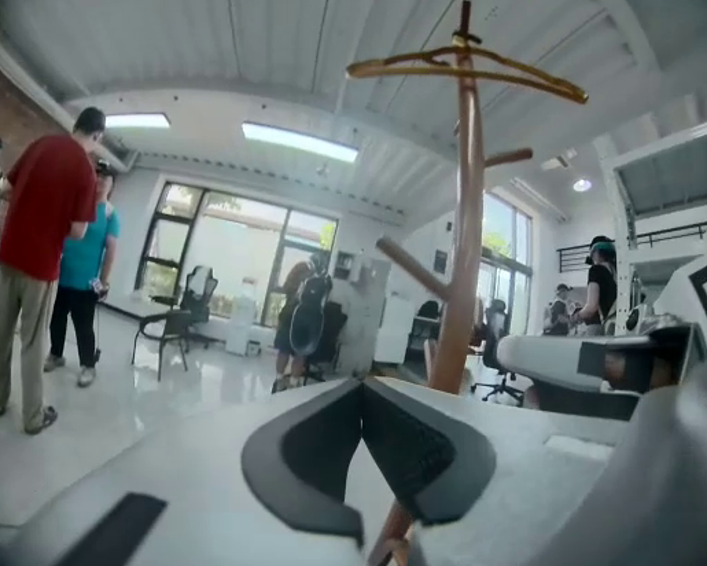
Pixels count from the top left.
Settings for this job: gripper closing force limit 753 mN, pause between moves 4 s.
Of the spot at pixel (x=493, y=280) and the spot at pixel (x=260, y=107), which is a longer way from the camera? spot at pixel (x=493, y=280)
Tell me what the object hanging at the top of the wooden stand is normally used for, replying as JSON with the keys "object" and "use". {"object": "clothes hanger", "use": "hanging up clothes"}
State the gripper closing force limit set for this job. 753 mN
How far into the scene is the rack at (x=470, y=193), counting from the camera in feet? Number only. 0.7
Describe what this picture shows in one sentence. A gripper with dark fingers is in front of a wooden coat stand in a bright white room with large windows, where several people are standing around.
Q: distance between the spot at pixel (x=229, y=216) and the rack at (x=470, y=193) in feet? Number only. 13.3
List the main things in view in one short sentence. There are people, chairs, windows, ceiling lights, a wooden stand, a hanger and dark gripper fingers.
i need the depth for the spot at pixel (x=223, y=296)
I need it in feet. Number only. 10.5
